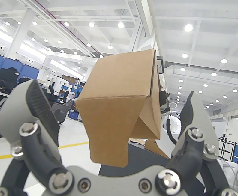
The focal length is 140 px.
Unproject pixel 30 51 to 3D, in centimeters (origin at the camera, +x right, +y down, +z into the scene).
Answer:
(-379.0, -198.7, 584.0)

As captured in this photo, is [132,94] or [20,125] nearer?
[20,125]

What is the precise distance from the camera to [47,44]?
616.4 centimetres

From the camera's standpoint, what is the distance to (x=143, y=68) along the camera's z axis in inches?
6.33

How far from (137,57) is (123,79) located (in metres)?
0.041

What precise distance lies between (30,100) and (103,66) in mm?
110

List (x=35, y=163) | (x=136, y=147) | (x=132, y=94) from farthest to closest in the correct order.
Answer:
1. (x=136, y=147)
2. (x=132, y=94)
3. (x=35, y=163)

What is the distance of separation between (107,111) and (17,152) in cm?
8.2

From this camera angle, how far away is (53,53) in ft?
19.908

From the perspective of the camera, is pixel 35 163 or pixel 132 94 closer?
pixel 35 163

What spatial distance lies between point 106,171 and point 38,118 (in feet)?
3.952

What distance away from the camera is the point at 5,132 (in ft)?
0.252

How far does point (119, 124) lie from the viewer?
0.142m

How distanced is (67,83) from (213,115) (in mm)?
7111

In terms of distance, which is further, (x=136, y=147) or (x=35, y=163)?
(x=136, y=147)

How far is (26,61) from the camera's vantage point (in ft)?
18.982

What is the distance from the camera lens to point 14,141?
3.03 inches

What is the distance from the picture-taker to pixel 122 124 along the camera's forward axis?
0.141 m

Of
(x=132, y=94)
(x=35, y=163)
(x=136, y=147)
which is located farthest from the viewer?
(x=136, y=147)

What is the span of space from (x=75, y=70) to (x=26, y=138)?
6.636 meters

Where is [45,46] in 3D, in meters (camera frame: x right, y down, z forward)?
(-3.270, -2.270, 6.100)

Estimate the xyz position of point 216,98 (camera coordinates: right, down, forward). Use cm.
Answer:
(492.5, 4.5, 719.5)

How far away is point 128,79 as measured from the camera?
156 mm
